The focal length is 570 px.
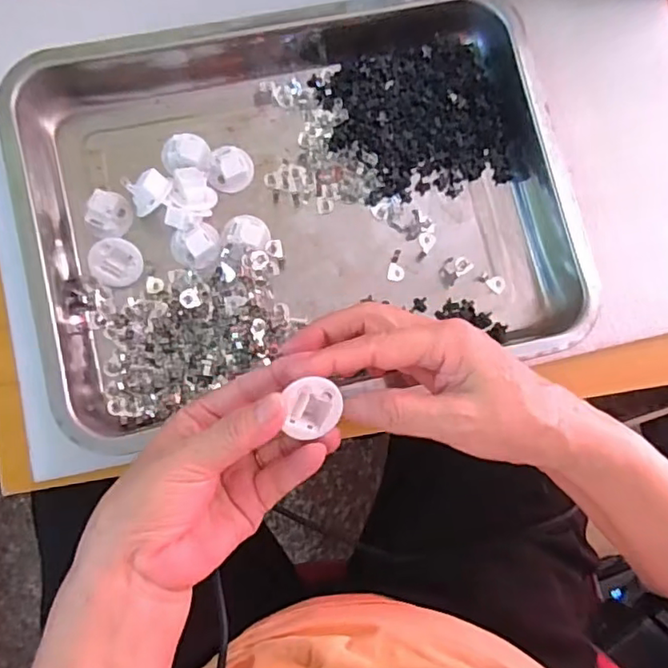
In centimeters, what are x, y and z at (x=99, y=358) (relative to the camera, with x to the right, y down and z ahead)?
(-16.7, 1.7, 40.2)

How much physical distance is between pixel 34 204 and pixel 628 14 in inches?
19.09

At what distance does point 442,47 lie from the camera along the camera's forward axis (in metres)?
0.448

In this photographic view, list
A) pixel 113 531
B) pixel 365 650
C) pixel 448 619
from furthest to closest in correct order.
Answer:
1. pixel 448 619
2. pixel 365 650
3. pixel 113 531

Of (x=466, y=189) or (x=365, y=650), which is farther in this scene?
(x=466, y=189)

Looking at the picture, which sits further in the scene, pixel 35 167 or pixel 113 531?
pixel 35 167

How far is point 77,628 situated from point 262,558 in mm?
275

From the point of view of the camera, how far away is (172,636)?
0.296 metres

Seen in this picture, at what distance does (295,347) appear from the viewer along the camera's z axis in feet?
1.075

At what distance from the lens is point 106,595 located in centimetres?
27.1

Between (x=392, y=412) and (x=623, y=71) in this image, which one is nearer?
(x=392, y=412)

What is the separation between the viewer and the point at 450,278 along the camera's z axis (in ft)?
1.406

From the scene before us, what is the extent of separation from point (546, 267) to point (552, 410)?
0.164 meters

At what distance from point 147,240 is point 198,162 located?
68 millimetres

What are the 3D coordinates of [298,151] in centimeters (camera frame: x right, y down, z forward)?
(-2.7, -13.7, 43.5)

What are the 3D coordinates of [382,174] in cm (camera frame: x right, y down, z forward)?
(3.6, -12.0, 43.4)

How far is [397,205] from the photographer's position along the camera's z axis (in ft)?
1.425

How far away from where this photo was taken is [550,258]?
1.385ft

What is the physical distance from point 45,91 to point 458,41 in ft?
1.010

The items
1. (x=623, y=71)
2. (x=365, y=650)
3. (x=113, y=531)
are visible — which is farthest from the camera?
(x=623, y=71)

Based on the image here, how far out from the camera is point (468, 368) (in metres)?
0.291

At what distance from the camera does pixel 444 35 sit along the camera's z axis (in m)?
0.450

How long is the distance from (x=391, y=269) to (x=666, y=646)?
287 mm
